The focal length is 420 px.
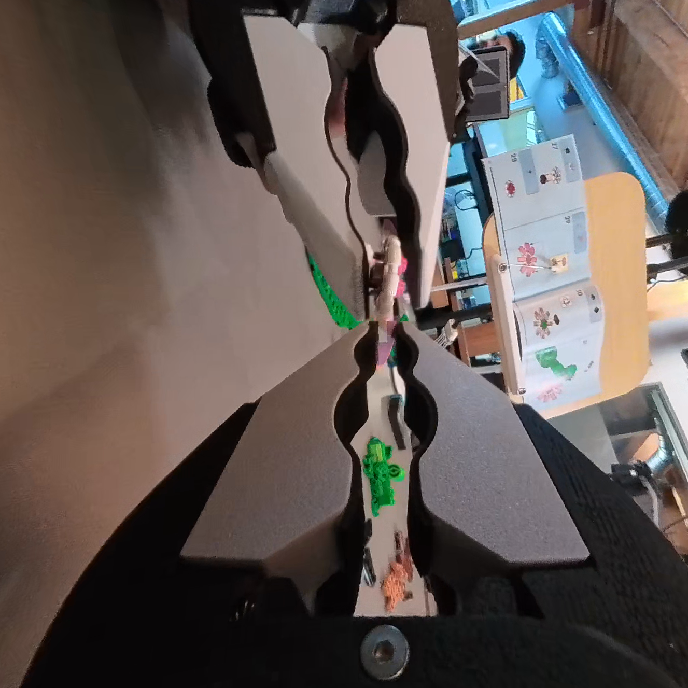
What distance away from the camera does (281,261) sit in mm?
281

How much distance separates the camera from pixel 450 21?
0.528 ft

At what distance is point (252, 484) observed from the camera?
7.8 centimetres

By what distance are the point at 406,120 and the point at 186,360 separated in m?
0.123

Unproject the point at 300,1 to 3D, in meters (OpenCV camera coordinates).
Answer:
(-0.013, -0.112, 0.145)

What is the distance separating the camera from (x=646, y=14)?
436.8 centimetres

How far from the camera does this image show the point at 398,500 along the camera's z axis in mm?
436

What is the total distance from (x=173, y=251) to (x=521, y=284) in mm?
503

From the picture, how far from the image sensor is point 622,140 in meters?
4.134

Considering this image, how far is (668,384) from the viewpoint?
11.631 ft

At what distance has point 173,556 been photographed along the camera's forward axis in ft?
0.219

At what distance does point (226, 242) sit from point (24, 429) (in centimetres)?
13.1

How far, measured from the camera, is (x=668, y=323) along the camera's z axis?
12.320ft

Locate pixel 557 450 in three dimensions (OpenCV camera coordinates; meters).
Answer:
(0.043, 0.021, 0.078)

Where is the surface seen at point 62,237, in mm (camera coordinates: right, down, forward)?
(-80, -30, 133)

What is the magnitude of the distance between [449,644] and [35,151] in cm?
15.8

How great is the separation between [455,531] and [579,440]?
4485mm
